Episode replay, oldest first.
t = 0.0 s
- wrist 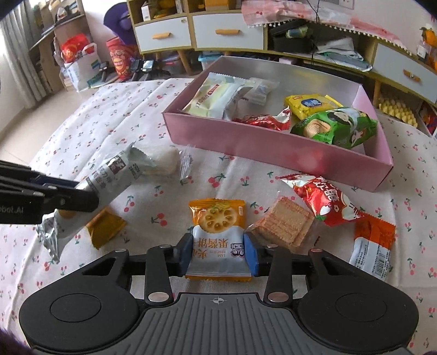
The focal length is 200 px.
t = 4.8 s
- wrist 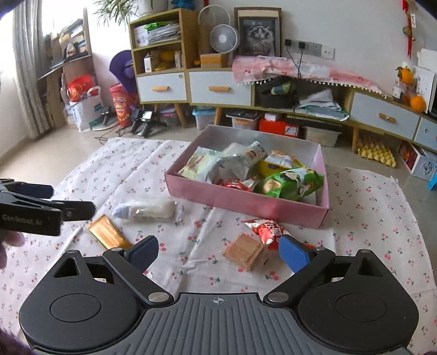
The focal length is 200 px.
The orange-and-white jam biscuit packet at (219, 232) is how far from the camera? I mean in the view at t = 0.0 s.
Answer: I'd say 0.137 m.
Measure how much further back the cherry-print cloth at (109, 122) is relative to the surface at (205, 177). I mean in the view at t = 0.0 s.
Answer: Close to 0.092 m.
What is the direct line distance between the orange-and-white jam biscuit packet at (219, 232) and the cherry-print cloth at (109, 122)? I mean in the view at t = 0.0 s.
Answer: About 0.284 m, straight-line.
